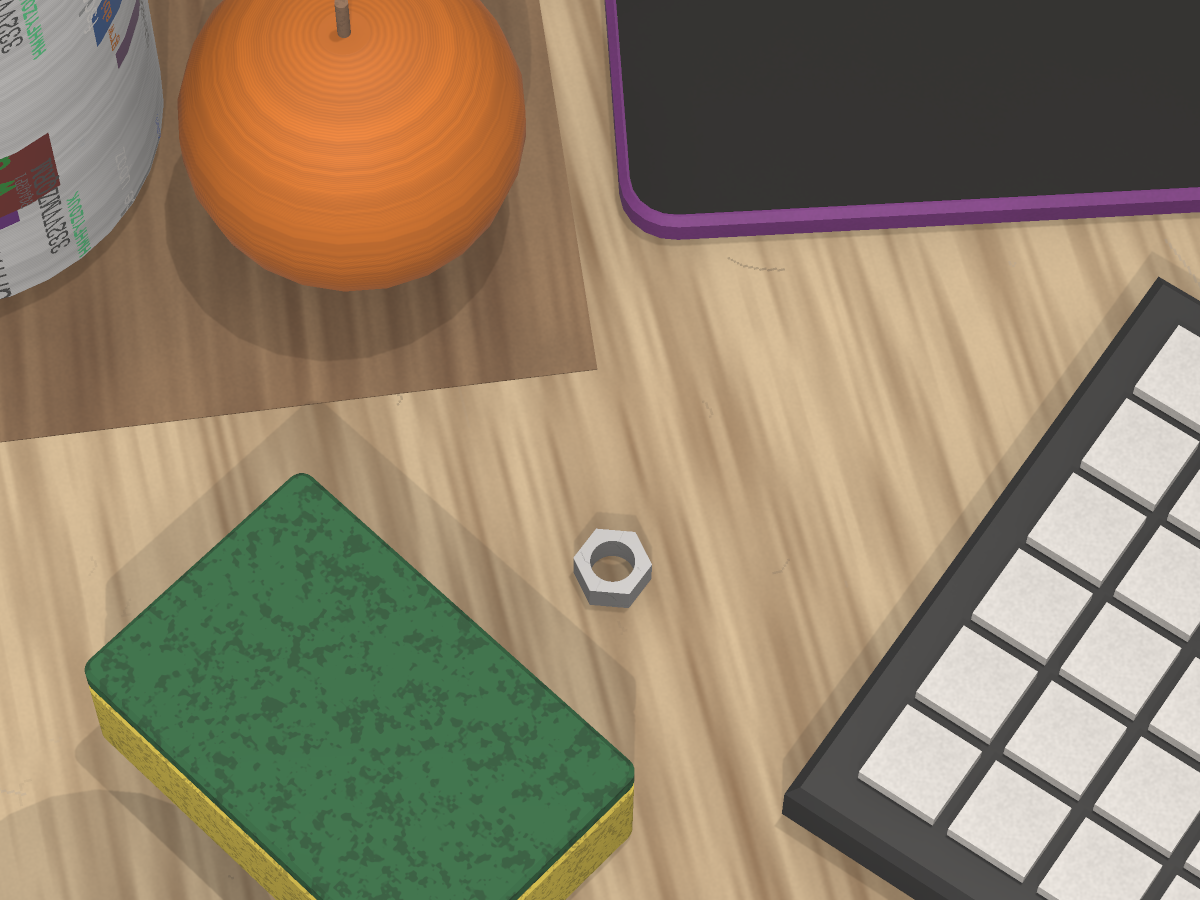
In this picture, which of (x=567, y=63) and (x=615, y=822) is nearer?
(x=615, y=822)

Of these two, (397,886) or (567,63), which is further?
(567,63)

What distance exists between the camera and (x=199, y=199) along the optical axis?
743 millimetres

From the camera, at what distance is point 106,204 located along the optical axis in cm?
75.6

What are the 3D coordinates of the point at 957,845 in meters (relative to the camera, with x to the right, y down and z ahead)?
(0.064, 0.071, 0.702)

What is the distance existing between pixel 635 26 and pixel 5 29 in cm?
15.0

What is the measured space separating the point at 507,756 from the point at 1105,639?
0.372 feet

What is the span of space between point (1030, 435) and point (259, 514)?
0.15 m

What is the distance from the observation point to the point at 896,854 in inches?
27.63

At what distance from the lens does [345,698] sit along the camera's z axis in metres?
0.69

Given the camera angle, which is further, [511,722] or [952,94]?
[952,94]

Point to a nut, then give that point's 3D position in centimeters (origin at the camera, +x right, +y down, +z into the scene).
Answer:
(612, 547), at (0.2, 1.8, 73.9)

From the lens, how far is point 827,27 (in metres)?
0.79

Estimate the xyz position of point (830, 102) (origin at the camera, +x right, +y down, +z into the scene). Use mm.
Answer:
(46, -69, 777)

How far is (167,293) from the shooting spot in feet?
2.51

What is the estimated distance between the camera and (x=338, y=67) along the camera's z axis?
71.8 cm

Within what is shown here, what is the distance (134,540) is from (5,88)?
9.5cm

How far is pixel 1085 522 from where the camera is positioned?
0.73 meters
